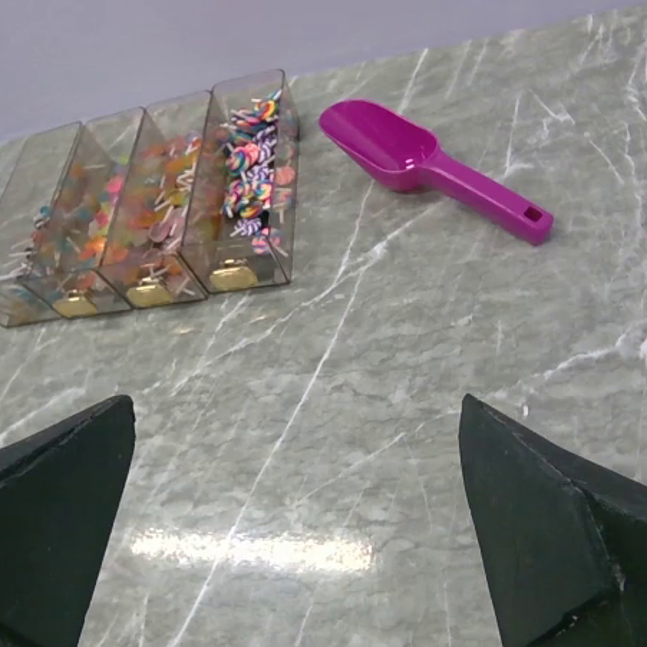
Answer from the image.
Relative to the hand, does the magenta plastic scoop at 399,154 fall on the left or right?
Right

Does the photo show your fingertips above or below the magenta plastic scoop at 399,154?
Below

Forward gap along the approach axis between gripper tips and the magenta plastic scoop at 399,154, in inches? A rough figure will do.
15 inches

